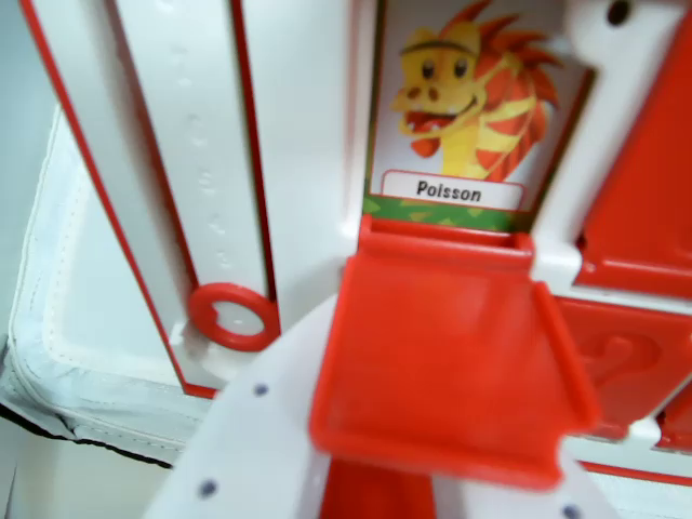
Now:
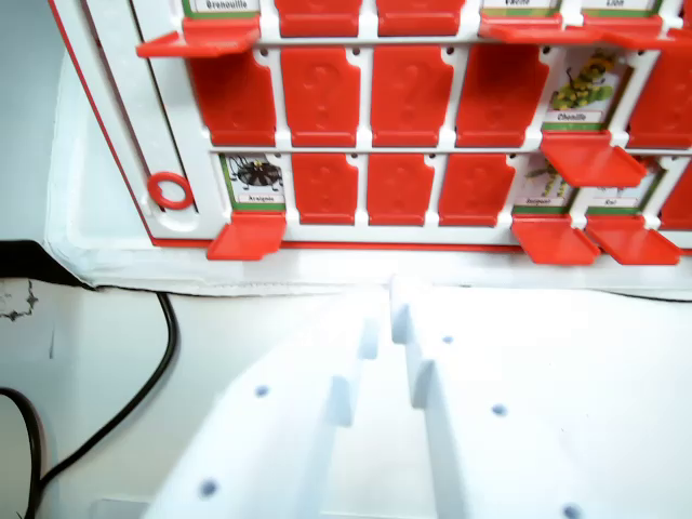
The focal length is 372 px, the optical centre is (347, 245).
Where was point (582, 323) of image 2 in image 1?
out of view
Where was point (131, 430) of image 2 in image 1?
out of view
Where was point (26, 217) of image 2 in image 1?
out of view
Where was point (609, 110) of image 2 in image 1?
out of view
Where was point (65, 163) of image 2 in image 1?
[61, 208]
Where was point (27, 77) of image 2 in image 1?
[12, 59]
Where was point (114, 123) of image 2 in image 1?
[130, 182]
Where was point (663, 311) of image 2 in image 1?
out of view
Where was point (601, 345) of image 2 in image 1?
out of view
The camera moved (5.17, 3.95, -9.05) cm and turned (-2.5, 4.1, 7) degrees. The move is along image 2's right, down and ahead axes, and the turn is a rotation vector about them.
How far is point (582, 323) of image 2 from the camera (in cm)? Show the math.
Match in image 1: out of view, so can't triangulate
Estimated depth ≈ 19.5 cm
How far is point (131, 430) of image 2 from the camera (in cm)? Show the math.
Match in image 1: out of view, so can't triangulate
Estimated depth ≈ 19.7 cm
